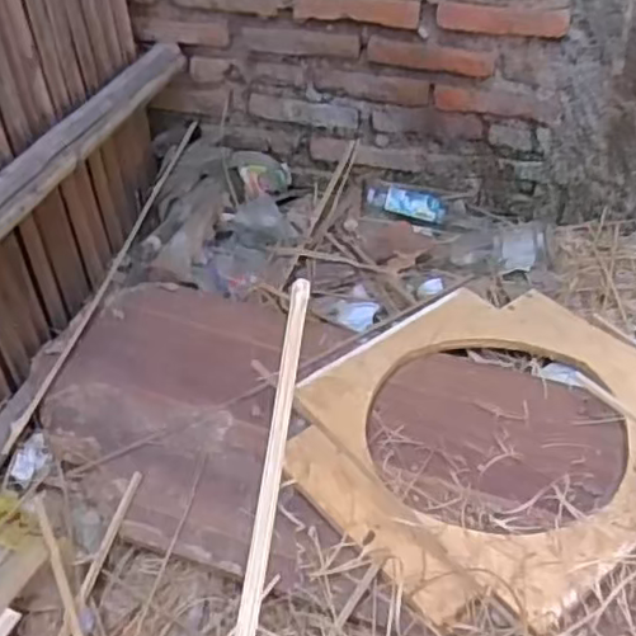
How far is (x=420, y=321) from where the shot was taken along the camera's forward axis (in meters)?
1.176

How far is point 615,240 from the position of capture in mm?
1365

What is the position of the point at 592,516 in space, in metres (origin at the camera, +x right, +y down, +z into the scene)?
(0.308, 0.222, 0.891)

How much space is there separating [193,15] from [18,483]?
0.834 metres

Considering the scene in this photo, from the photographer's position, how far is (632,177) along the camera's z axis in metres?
1.340

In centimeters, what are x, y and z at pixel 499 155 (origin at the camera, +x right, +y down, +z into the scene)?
(31.0, -27.6, 137.8)

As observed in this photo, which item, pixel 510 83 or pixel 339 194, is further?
pixel 339 194

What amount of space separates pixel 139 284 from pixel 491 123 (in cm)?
63.9

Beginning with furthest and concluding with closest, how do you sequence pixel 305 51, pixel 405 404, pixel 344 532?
pixel 305 51
pixel 405 404
pixel 344 532

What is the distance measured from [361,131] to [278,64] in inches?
7.25

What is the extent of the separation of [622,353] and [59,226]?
838 mm

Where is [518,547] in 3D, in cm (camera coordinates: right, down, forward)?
(22.3, 25.5, 88.0)

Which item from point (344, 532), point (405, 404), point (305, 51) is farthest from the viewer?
point (305, 51)

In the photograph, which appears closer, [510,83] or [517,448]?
[517,448]

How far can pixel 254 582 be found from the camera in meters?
0.343

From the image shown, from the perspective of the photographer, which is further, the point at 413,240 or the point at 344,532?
the point at 413,240

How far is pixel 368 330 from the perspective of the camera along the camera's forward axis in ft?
3.958

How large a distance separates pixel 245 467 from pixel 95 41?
697mm

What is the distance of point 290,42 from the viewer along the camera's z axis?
1.394 m

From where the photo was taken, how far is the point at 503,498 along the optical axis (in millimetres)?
937

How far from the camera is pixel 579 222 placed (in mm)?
1401

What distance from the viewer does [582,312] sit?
122.9 cm

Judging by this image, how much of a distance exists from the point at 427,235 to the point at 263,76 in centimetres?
40.5
